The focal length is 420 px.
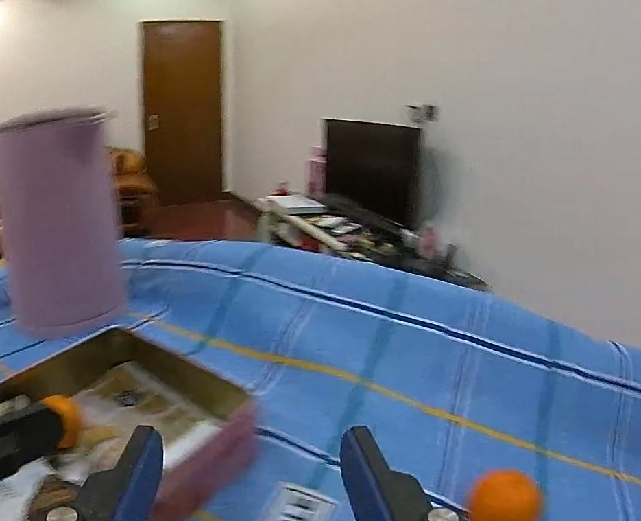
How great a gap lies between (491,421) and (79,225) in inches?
15.49

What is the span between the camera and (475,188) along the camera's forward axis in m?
1.581

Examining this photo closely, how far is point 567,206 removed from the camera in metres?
1.214

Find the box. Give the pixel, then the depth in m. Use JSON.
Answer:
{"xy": [217, 452], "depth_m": 0.203}

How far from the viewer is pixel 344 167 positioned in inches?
85.22

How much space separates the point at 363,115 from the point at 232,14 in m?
2.743

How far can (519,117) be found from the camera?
1.335 metres

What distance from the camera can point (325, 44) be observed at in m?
2.425

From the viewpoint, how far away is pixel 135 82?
372.1cm

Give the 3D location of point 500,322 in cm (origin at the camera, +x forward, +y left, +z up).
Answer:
(34.6, -16.0, -4.8)

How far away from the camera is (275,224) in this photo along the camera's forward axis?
250.5 centimetres

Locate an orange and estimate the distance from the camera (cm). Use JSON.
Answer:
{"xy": [505, 503], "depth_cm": 19.0}

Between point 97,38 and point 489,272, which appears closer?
point 489,272

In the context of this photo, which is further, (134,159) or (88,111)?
(134,159)

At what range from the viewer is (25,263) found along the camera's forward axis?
1.092ft

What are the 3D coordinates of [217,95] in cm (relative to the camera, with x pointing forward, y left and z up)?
(417.4, 101.9, 178.5)

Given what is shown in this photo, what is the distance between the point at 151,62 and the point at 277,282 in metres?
4.251

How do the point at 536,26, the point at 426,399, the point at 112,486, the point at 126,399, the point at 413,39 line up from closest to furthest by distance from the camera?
the point at 112,486 < the point at 126,399 < the point at 426,399 < the point at 536,26 < the point at 413,39

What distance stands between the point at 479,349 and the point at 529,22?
4.655 ft
